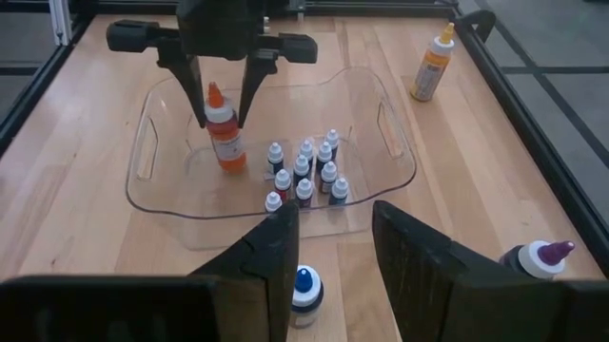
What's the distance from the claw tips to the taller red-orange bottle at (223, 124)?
~24.3 centimeters
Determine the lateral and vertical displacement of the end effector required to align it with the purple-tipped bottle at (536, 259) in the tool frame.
18.0 centimeters to the right; 10.1 centimeters down
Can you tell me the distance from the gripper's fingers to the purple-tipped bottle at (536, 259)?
~23.7 centimeters
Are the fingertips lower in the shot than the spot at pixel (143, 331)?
no
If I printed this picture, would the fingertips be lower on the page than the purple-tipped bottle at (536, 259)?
no
